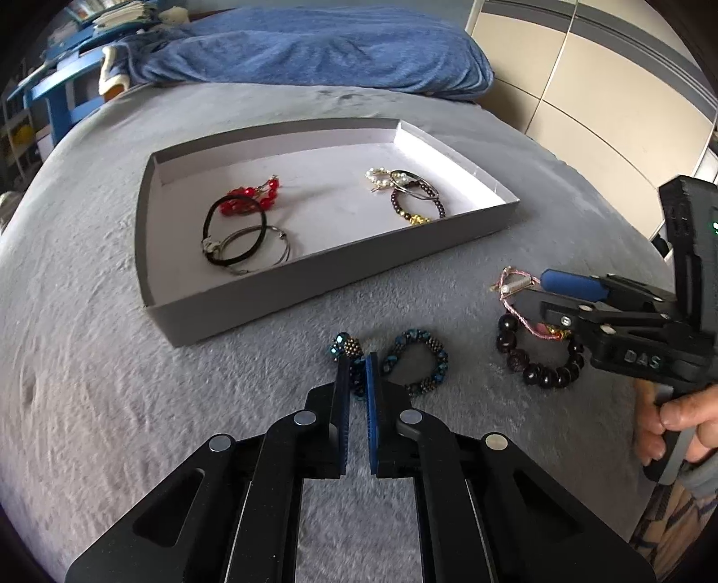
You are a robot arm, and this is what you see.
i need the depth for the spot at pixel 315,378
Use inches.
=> 5.0in.
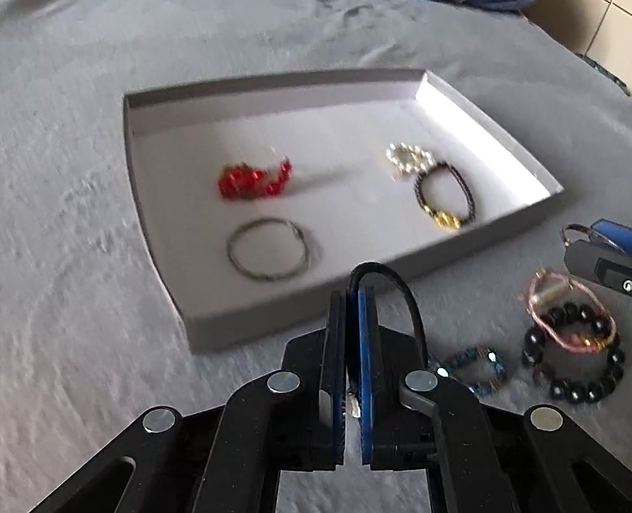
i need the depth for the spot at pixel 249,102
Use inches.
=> 12.0in.
